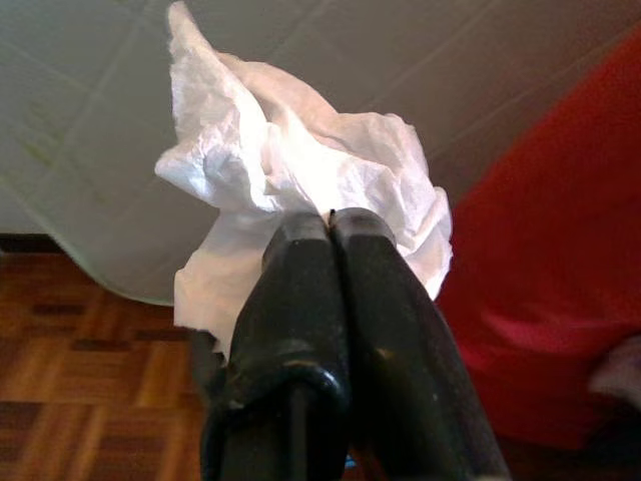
Q: What is the distance between the crumpled white tissue @ (x=301, y=189) and the spot at (x=283, y=92), measured point to point? Roughly is fine.
A: ~4 centimetres.
Q: What is the distance between the spot at (x=409, y=172) and the spot at (x=441, y=61), measured point to point? Roughly is fine.
A: ~30 centimetres.
Q: What is the distance between the spot at (x=352, y=272) and the spot at (x=254, y=223), measured point to point? Roughly is fine.
A: ~5 centimetres.
Q: What is the distance between the spot at (x=64, y=289) and the spot at (x=306, y=41), measured point to point? Roughly is fine.
A: ~84 centimetres.
